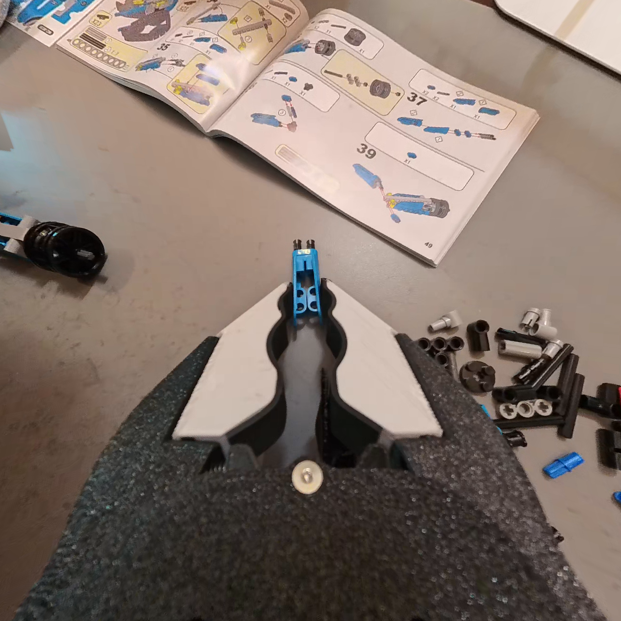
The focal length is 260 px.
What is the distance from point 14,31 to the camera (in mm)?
241

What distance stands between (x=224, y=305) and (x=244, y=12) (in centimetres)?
22.2

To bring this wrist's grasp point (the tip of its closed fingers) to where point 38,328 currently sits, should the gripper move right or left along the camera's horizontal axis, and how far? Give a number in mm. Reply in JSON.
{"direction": "left", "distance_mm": 172}

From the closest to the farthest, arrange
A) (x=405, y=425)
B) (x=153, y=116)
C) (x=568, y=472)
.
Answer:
(x=405, y=425), (x=568, y=472), (x=153, y=116)

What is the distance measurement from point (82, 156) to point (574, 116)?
0.341m

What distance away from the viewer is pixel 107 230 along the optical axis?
17.9cm

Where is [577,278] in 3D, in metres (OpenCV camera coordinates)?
(0.145, -0.018, 0.142)

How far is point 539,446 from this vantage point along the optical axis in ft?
0.408

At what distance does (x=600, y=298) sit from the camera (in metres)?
0.138

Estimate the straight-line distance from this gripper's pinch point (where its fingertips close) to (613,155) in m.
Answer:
0.199

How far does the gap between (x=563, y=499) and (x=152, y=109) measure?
0.349 meters

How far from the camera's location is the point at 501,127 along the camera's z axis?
16.6 cm

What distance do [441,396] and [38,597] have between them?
0.286 feet

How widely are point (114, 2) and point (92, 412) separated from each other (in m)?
0.346

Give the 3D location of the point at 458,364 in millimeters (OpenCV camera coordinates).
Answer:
(78, 28, 137)

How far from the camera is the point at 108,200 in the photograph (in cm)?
18.5

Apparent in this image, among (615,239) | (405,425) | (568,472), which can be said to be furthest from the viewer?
(615,239)

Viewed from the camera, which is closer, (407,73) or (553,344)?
(553,344)

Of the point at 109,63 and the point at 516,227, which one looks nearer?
the point at 516,227

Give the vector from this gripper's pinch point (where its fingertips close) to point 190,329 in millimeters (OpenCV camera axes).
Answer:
(-71, 26, 4)

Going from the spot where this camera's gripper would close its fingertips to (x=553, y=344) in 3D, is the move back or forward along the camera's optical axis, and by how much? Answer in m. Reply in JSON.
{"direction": "back", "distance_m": 0.022}

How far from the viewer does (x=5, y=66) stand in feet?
0.755

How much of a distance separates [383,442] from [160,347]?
14.1 cm

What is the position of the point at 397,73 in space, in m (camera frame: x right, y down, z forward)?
(0.060, -0.163, 0.179)

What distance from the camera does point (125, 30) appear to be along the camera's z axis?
22.2 centimetres

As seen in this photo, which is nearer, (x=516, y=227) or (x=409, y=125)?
(x=516, y=227)

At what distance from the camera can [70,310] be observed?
166mm
